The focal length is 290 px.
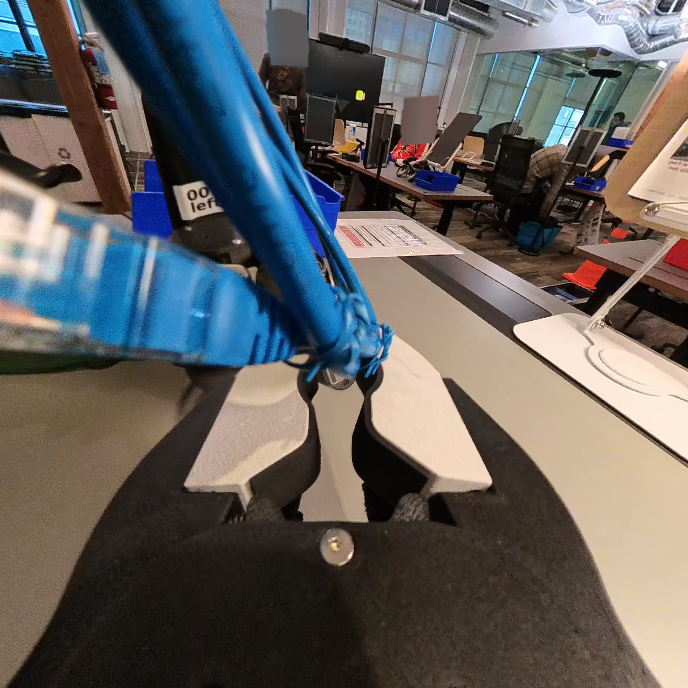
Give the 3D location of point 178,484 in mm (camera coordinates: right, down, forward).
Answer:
(-36, 31, 63)

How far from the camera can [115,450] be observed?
8.23 inches

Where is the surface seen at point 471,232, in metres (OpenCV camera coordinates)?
(1.706, -1.476, 3.896)

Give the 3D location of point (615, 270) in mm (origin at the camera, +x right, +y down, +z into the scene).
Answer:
(1174, -316, 1262)

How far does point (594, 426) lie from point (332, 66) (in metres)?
6.527

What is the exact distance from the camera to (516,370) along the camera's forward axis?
1.096 feet

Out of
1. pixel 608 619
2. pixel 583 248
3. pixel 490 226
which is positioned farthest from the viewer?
pixel 490 226

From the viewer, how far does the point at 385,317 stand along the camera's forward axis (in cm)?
38.8

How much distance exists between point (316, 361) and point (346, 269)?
0.130ft

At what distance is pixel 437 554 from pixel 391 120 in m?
2.304

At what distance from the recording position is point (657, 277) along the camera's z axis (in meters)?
1.164

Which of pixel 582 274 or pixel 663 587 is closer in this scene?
pixel 663 587

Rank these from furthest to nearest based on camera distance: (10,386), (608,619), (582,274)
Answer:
(582,274)
(10,386)
(608,619)

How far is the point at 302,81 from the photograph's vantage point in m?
4.399

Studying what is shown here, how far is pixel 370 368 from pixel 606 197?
478mm

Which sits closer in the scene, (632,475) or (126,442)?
(126,442)

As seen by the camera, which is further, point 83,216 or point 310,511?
point 310,511

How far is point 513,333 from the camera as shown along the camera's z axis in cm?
39.6

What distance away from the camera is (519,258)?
331.3 centimetres

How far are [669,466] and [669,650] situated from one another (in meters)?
0.156

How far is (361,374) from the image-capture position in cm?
10.5

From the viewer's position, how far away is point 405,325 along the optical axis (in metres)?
0.379

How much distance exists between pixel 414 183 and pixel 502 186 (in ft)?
5.067
